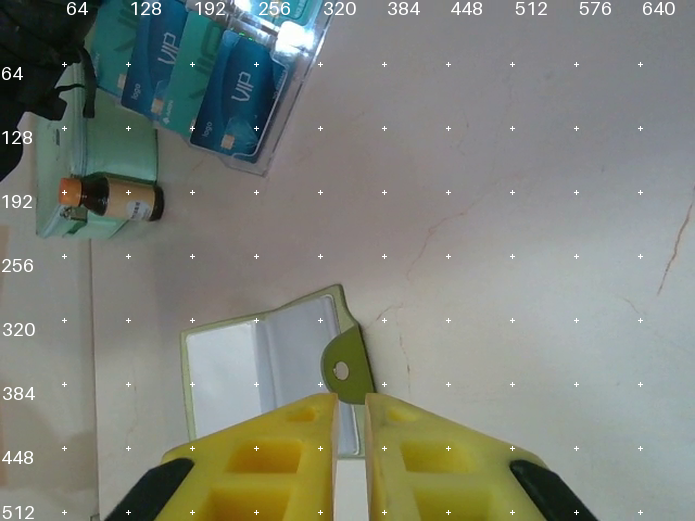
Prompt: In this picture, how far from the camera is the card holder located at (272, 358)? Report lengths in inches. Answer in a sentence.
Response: The camera is 12.3 inches from the card holder located at (272, 358).

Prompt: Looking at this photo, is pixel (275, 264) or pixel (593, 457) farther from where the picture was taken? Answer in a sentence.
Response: Pixel (275, 264) sits farther back.

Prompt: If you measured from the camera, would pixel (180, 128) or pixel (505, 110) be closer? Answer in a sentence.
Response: Pixel (505, 110) is in front.

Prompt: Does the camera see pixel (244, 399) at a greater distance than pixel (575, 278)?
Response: Yes

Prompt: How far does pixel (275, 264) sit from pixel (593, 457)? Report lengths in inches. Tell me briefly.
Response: roughly 9.2 inches

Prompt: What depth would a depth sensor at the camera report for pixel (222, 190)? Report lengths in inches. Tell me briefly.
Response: Roughly 15.6 inches from the viewpoint.

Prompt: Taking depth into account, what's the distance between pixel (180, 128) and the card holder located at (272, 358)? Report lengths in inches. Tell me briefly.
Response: ~7.4 inches

